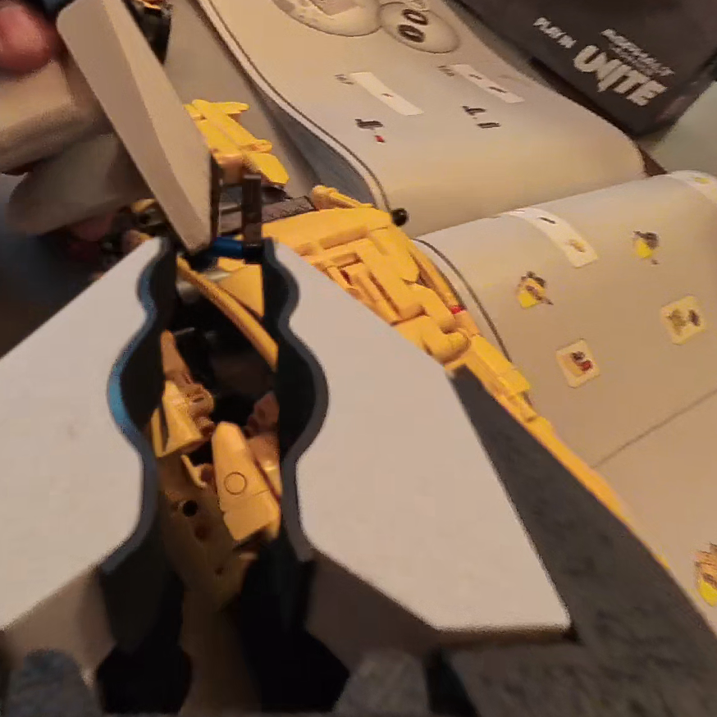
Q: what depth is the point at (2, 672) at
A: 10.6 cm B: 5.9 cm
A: B
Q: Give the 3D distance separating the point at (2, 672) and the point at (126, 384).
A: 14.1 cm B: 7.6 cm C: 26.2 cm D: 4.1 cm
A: D
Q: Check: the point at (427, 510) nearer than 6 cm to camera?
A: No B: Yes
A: A
